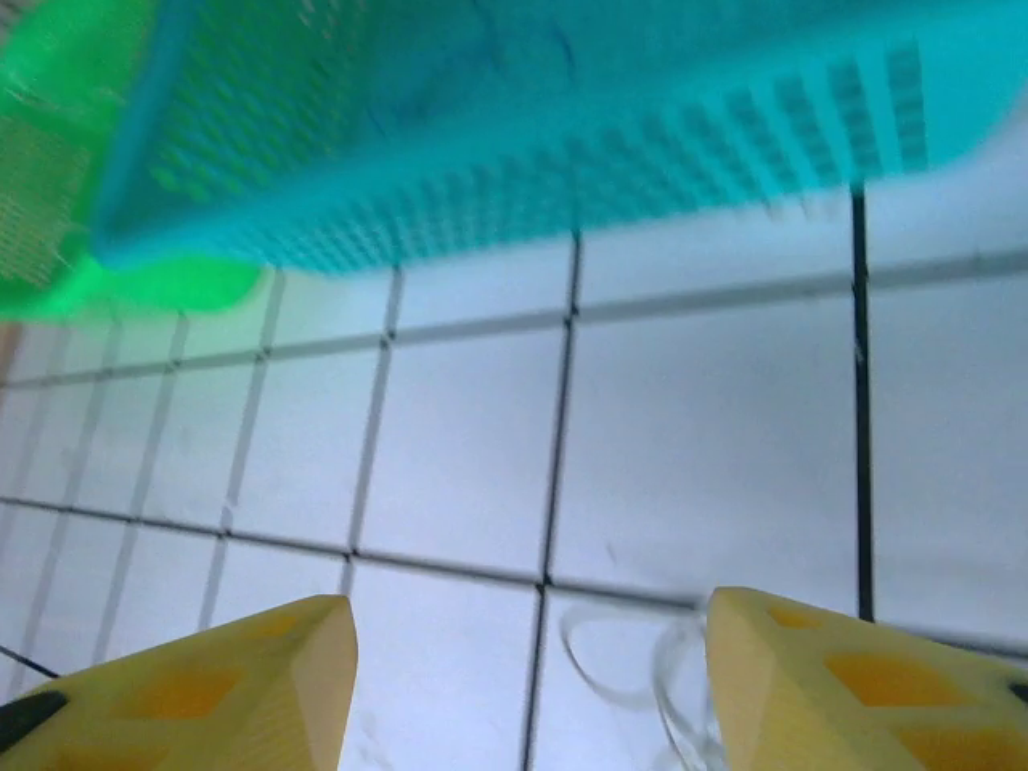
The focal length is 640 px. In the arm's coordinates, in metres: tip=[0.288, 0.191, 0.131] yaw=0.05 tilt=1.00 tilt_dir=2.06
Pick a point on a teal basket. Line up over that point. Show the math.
Teal basket: pixel (315, 135)
Where the gripper would land: (750, 639)
Gap right in the image ≈ -0.174 m
Gap up in the image ≈ 0.253 m
Image right, in the arm's axes = (cos(yaw), sin(yaw)) = (cos(0.05), sin(0.05)) = (0.999, 0.050)
Image up, in the arm's axes = (-sin(yaw), cos(yaw)) = (-0.050, 0.999)
Move = gap right · image right + gap up · image up = -0.174 · (0.999, 0.050) + 0.253 · (-0.050, 0.999) = (-0.186, 0.244) m
New position = tip + move = (0.288, 0.191) + (-0.186, 0.244) = (0.102, 0.435) m
Length of the move = √((-0.186)² + 0.244²) = 0.307 m
Lined up before moving (within 0.02 m)? 0.307 ≥ 0.02, so no
